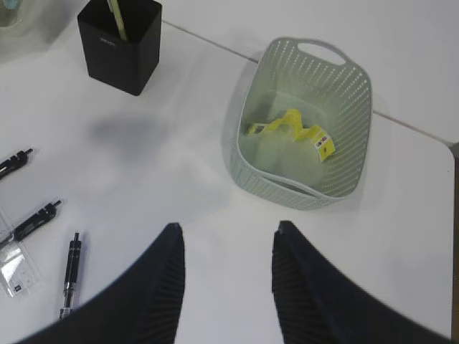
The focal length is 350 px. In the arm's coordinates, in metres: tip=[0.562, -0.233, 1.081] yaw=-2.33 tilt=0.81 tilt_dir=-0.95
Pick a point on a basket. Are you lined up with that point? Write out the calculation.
Basket: pixel (287, 189)
Spot straight below the gripper: (172, 276)
Error right in the image ~ 0.116 m
Error up in the image ~ 0.085 m
Image right, in the arm's axes = (cos(yaw), sin(yaw)) = (cos(-2.33), sin(-2.33)) = (-0.688, -0.725)
Image up, in the arm's axes = (-sin(yaw), cos(yaw)) = (0.725, -0.688)
Move = error right * image right + error up * image up = 0.116 * (-0.688, -0.725) + 0.085 * (0.725, -0.688) = (-0.018, -0.143) m
Target = tip + move = (0.562, -0.233) + (-0.018, -0.143) = (0.544, -0.376) m
Distance to move = sqrt((-0.018)**2 + (-0.143)**2) = 0.144 m
Lined up (within 0.02 m)? 0.144 >= 0.02, so no
